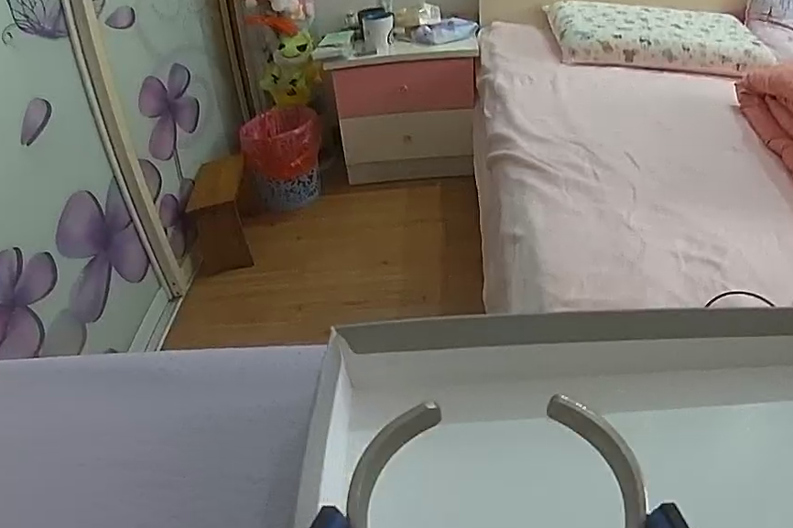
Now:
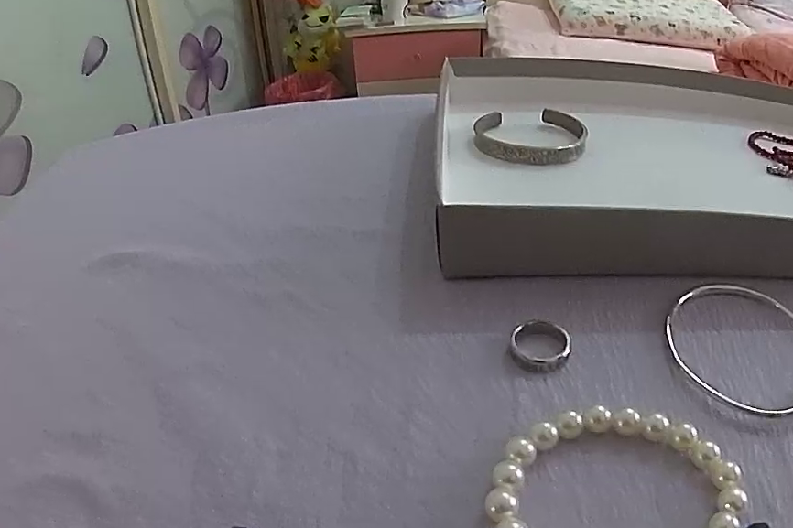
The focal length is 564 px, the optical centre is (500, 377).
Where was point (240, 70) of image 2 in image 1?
[214, 106]
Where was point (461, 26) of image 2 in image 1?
[452, 53]
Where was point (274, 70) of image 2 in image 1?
[253, 103]
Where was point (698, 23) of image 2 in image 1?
[714, 45]
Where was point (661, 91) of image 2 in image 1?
[713, 348]
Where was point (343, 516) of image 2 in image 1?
out of view
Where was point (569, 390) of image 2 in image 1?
out of view
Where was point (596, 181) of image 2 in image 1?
out of view
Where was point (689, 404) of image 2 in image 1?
out of view
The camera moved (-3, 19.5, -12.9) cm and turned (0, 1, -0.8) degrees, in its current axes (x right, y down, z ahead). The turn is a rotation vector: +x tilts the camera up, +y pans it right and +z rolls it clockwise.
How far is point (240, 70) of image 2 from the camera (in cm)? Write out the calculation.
Match in image 1: (214, 106)
Lens distortion: too large to triangulate
Depth by eye ~ 163.8 cm
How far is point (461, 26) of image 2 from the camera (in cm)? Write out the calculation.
Match in image 1: (452, 53)
Lens distortion: too large to triangulate
Depth by eye ~ 158.1 cm
